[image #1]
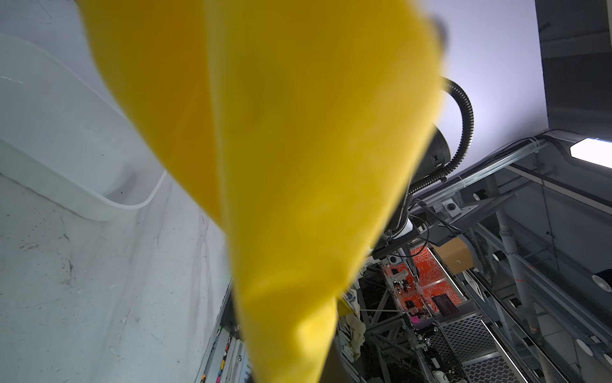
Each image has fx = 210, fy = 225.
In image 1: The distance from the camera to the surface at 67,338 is 24.3 cm.
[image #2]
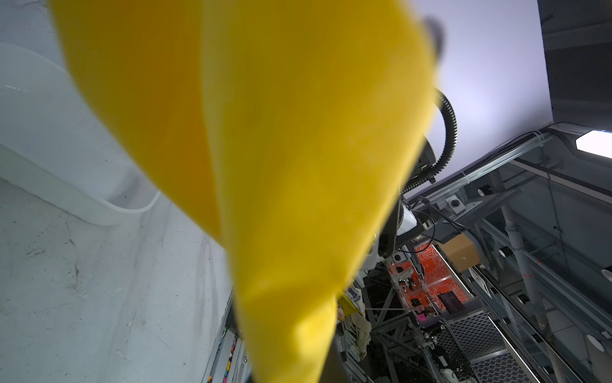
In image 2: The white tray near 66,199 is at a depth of 28.1 cm.
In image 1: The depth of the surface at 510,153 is 67.1 cm.
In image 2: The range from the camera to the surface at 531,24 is 55.1 cm.
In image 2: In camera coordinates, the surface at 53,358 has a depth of 22.8 cm.
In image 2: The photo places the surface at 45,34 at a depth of 40.5 cm.
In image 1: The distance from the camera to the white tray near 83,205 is 29.4 cm.
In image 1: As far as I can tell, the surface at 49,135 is 32.3 cm from the camera.
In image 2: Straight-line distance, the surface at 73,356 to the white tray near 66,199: 17.5 cm.
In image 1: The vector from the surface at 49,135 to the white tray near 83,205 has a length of 12.9 cm.
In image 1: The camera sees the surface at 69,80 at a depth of 33.1 cm.
